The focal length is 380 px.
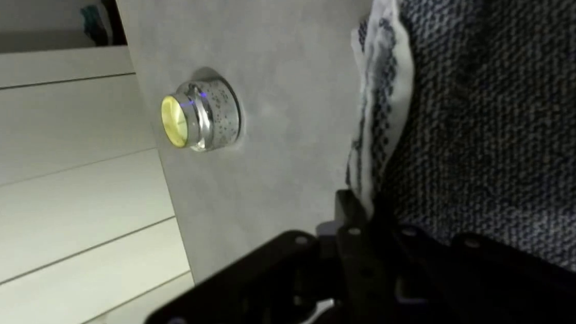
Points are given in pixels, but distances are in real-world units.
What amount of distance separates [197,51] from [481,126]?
0.385m

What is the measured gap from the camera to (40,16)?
217.2 centimetres

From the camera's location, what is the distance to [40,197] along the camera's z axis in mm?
1662

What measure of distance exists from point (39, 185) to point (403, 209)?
1878mm

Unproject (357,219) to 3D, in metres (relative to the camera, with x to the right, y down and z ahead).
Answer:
(0.026, 0.021, 0.137)

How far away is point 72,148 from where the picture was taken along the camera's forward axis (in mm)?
1737

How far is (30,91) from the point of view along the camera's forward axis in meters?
1.634

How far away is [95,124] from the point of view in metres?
1.799

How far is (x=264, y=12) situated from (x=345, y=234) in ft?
0.951

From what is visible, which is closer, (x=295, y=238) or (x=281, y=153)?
(x=295, y=238)

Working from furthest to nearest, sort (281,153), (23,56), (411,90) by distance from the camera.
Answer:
1. (23,56)
2. (281,153)
3. (411,90)

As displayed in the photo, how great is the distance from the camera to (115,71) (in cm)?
187.3

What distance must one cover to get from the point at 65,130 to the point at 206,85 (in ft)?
5.193

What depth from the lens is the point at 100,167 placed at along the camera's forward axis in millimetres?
1813

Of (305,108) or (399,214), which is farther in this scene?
(305,108)

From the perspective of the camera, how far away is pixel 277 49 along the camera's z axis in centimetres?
35.9

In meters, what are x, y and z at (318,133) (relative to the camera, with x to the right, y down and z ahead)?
(0.028, -0.026, 0.348)

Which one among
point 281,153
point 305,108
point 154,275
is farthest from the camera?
point 154,275

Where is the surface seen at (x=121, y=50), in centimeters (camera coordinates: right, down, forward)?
(-82.4, -55.3, 190.4)

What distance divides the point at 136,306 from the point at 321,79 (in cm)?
207.2

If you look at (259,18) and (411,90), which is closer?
(411,90)

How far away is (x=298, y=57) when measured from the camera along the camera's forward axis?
34.2 cm

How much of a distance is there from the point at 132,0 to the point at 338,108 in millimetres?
409
